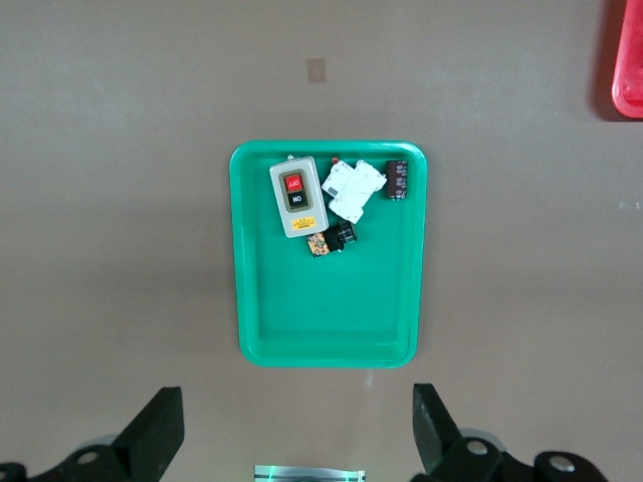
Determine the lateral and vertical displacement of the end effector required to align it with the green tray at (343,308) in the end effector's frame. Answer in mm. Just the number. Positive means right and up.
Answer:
37, -72
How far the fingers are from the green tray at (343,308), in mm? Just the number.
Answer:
432
